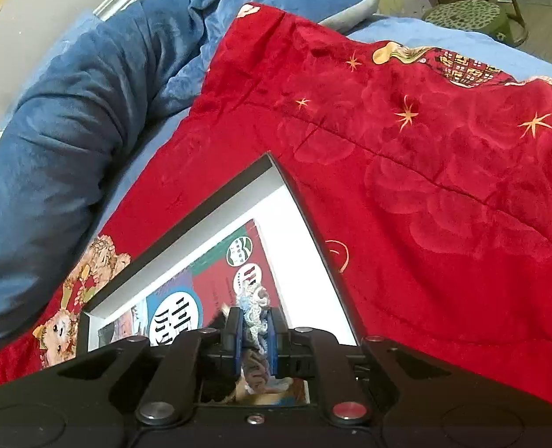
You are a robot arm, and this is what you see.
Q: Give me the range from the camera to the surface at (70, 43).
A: 77.7 cm
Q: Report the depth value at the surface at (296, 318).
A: 22.8 cm
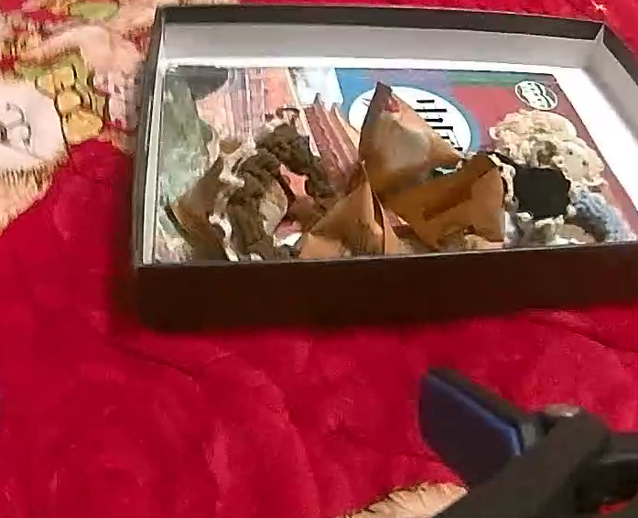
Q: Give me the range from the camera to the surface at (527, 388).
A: 28.1 cm
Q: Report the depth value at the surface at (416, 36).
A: 43.6 cm
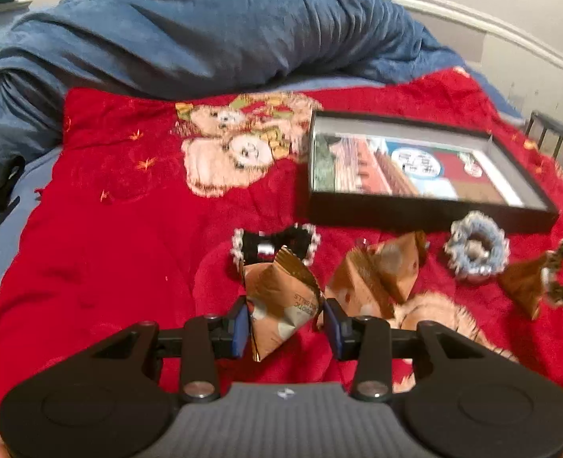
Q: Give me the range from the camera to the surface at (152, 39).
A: 45.4 cm
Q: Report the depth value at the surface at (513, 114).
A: 58.3 cm
